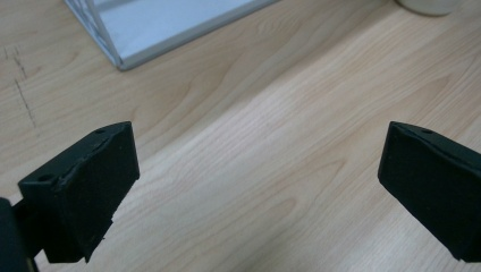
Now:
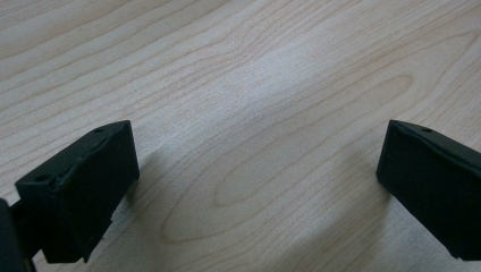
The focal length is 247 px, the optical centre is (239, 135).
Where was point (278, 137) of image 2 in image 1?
[196, 257]
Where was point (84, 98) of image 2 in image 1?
hidden
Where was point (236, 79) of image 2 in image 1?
[170, 209]
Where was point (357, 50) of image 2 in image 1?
[259, 179]
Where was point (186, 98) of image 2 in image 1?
[132, 227]
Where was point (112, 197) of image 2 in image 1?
on the gripper
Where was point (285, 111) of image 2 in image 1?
[202, 235]
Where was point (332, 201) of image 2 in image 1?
out of view
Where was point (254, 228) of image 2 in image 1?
out of view
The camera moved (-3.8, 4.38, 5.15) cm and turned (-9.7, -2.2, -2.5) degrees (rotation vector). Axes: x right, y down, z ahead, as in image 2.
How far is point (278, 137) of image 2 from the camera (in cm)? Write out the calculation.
Match in image 1: (196, 257)
Lens distortion: small
With the camera's turn undone = (196, 257) rotated by (9.7, 2.2, 2.5) degrees = (204, 206)
Disparity in x = 204 - 278 = -74 px
Pixels from centre = 204 - 239 = -35 px
Depth = (focal length * move right - pixels from centre * move ahead) / disparity = (247 * (-3.8) - (-35) * 5.15) / (-74) = (-938.6 - (-180.25)) / (-74) = -758.35 / (-74) = 10.2 cm
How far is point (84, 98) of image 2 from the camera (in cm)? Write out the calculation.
Match in image 1: hidden, so can't triangulate
Depth by eye: about 10.7 cm
